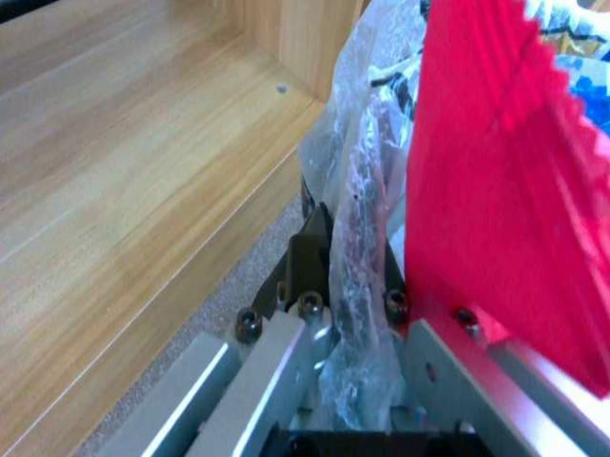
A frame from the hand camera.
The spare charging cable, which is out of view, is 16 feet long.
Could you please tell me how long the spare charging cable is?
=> The spare charging cable is 16 feet long.
Distance of the spot at pixel (505, 141) from the lens, in m?
=> The distance between the lens and the spot at pixel (505, 141) is 0.071 metres.
When you look at this photo, can you tell me which of the two, the spot at pixel (115, 317) or the crinkly bag @ (363, 209), is positioned farther away from the camera that took it?
=> Between the spot at pixel (115, 317) and the crinkly bag @ (363, 209), the more distant from the lens is the spot at pixel (115, 317).
How far away from the viewer does the spot at pixel (467, 342) sit, in m?
=> Relative to the camera, the spot at pixel (467, 342) sits at a depth of 0.077 metres.
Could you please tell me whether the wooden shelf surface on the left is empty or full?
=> Mostly empty
Can you tell how far the spot at pixel (549, 202) is from the camera, in m?
=> The camera is separated from the spot at pixel (549, 202) by 0.066 metres.
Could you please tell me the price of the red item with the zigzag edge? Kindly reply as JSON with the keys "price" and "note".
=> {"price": null, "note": "The price can't be determined from the photo."}
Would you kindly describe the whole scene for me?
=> The view looks down past metallic gripper parts with dark screws, next to a light wood-grain shelf or cabinet on the left. Clear crinkled plastic hangs in the middle, and a bright red item with a zigzag edge fills much of the right side. A speckled grey surface is visible below the wood.
